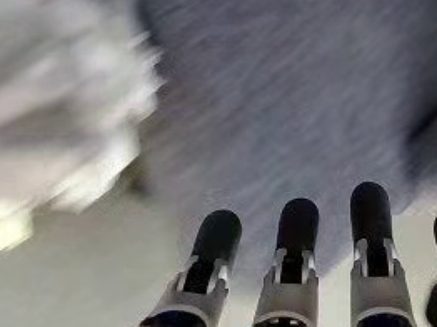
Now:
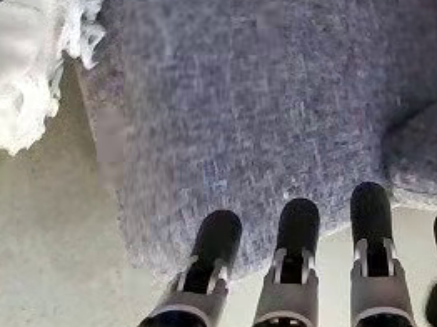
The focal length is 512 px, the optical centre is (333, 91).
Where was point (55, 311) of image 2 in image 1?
[106, 325]
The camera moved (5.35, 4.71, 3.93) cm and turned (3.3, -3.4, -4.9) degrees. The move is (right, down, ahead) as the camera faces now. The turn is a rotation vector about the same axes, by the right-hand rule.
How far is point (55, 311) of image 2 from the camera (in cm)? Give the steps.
Same point in image 1: (106, 325)
Lens distortion: small
With the camera's turn undone = (106, 325) rotated by (-3.3, 3.4, 4.9) degrees = (116, 336)
Parallax in x = 116 - 55 = 61 px
Pixels from centre = 116 - 333 = -217 px
Depth = (focal length · move right - pixels from centre · move ahead) / parallax = (512 · 5.35 - (-217) · 3.93) / 61 = (2739.2 - (-852.81)) / 61 = 3592.01 / 61 = 58.9 cm
